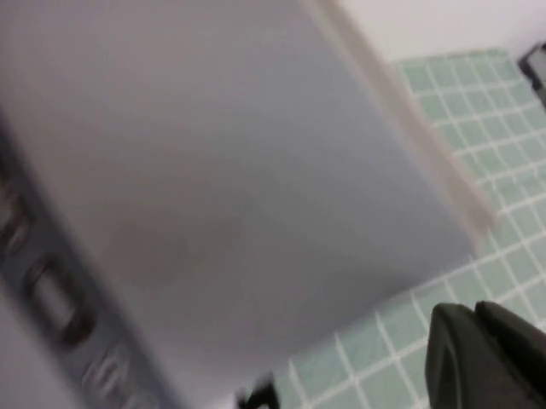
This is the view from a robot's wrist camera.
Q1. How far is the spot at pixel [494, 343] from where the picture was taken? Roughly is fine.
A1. 0.09 meters

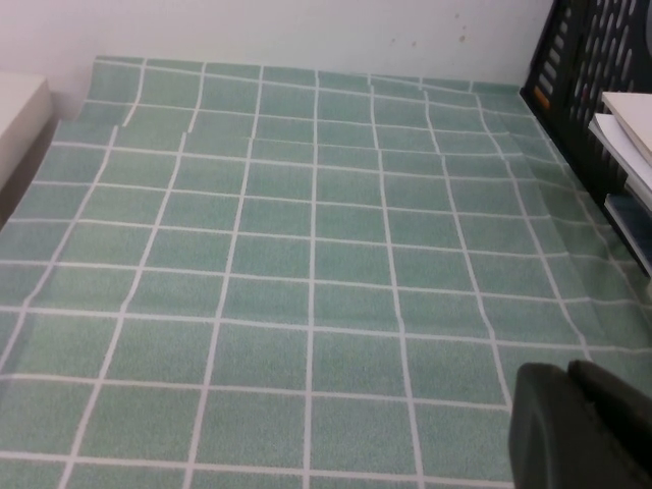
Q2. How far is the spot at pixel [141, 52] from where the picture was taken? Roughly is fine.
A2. 0.53 meters

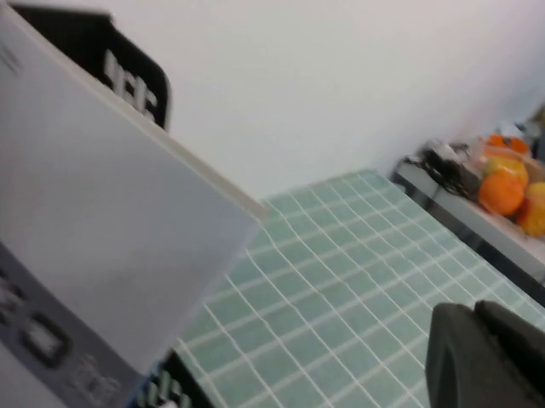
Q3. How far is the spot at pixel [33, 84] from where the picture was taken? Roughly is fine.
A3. 0.29 meters

